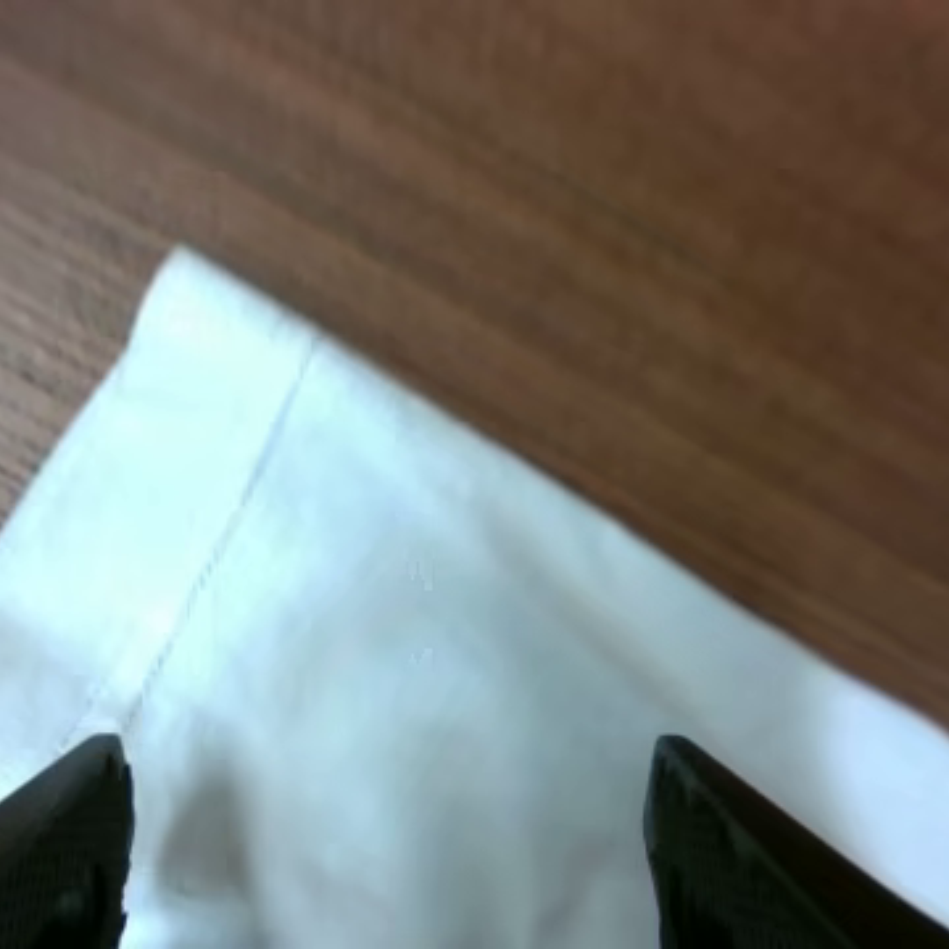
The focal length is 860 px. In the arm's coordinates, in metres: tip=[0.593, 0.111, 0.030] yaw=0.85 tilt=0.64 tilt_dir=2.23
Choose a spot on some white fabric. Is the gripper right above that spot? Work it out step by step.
White fabric: at (293, 591)
Spot straight below the gripper: (357, 737)
Error right in the image ~ -0.010 m
Error up in the image ~ 0.022 m
Image right, in the arm's axes = (cos(yaw), sin(yaw)) = (cos(0.85), sin(0.85)) = (0.660, 0.751)
Image up, in the arm's axes = (-sin(yaw), cos(yaw)) = (-0.751, 0.660)
Move = error right * image right + error up * image up = -0.010 * (0.660, 0.751) + 0.022 * (-0.751, 0.660) = (-0.023, 0.007) m
New position = tip + move = (0.593, 0.111) + (-0.023, 0.007) = (0.570, 0.118) m
Length of the move = sqrt((-0.023)**2 + 0.007**2) = 0.024 m
Lined up (within 0.02 m)? 0.024 >= 0.02, so no
